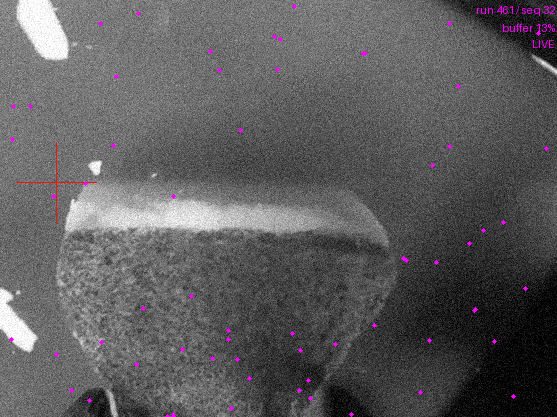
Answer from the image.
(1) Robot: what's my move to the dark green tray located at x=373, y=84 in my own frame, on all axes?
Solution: Should be 1.2 inches right, 2.2 inches up and 1.3 inches forward.
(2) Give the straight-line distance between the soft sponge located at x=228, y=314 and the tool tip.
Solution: The gap is 1.0 inches.
